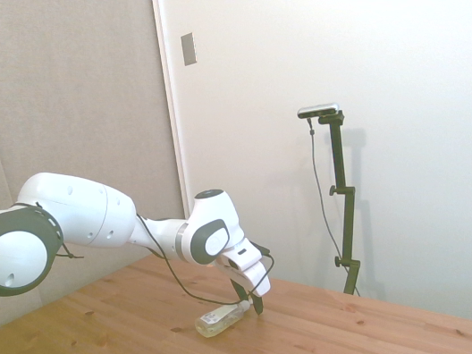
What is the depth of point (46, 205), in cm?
50.0
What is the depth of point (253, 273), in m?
0.788
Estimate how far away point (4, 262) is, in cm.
40.8
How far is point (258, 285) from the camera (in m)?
0.793
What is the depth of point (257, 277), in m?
0.790
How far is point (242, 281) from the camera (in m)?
0.851
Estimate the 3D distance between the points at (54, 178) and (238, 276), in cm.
49.9
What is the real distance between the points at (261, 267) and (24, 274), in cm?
50.7
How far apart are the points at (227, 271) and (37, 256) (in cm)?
55.3
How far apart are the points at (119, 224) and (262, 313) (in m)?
0.487
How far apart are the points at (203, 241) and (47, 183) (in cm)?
32.2
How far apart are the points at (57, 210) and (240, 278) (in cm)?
48.5
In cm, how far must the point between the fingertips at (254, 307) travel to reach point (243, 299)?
3.6
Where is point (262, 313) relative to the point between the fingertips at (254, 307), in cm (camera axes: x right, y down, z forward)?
1.5, 0.6, -3.9
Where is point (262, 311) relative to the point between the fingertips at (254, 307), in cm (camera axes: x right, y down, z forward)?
1.5, 0.0, -4.2
